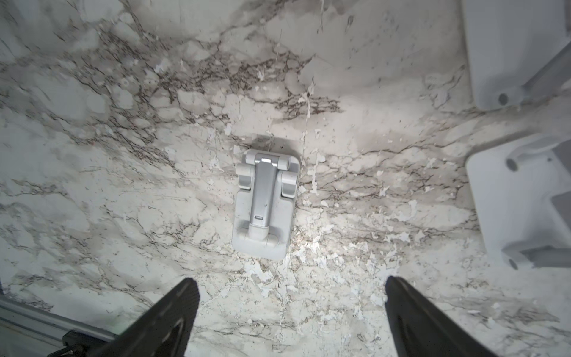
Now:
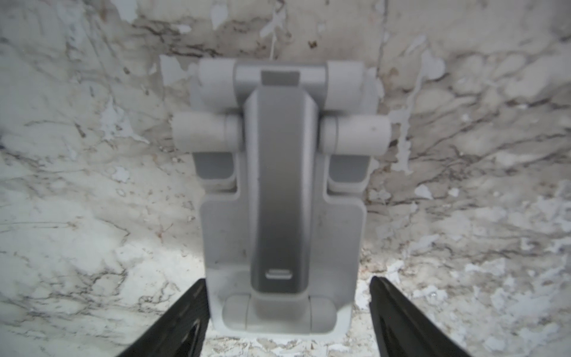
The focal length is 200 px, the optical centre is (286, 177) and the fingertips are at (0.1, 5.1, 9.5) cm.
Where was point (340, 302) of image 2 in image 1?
[281, 240]
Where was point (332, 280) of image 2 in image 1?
[279, 230]
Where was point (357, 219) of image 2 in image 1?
[289, 207]
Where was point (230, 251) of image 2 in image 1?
[244, 212]
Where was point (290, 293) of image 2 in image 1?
[260, 225]
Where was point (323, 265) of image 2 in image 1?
[276, 223]
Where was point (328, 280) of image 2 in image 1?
[278, 230]
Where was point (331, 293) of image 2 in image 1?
[278, 235]
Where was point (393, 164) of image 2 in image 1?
[311, 190]
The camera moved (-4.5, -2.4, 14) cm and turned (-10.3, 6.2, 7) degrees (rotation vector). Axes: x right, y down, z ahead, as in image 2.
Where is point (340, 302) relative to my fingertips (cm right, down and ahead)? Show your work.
Same point in image 1: (281, 240)
Lens distortion: small
Without the rotation = (281, 240) rotated by (10.3, -6.2, -7) degrees = (265, 204)
Shift in y = 204 − 302 = -98 px
Pixels from centre = 204 − 177 = 27 px
Depth = (focal length × move down − pixels from centre × move ahead) ÷ shift = (200 × (-2.4) − 27 × 14) ÷ (-98) = (-480 − 378) ÷ (-98) = -858 ÷ (-98) = 8.8 cm
Right of the camera ≈ 2.3 cm
Down from the camera ≈ 5.1 cm
From the fingertips = (right, down, depth) − fingertips = (2.3, 5.1, 8.8) − (0.1, 5.1, 9.5) = (2.2, 0.0, -0.7) cm
Between the fingers? maybe
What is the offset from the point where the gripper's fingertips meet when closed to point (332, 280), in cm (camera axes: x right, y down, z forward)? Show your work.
Same point in image 1: (279, 230)
Lens distortion: small
Without the rotation = (279, 230) rotated by (10.3, -6.2, -7) degrees = (262, 195)
Shift in y = 195 − 280 = -85 px
Pixels from centre = 195 − 177 = 18 px
Depth = (focal length × move down − pixels from centre × move ahead) ÷ shift = (200 × (-2.4) − 18 × 14) ÷ (-85) = (-480 − 252) ÷ (-85) = -732 ÷ (-85) = 8.6 cm
Right of the camera ≈ 1.9 cm
Down from the camera ≈ 4.1 cm
From the fingertips = (right, down, depth) − fingertips = (1.9, 4.1, 8.6) − (0.1, 5.1, 9.5) = (1.8, -1.0, -0.9) cm
Between the fingers? maybe
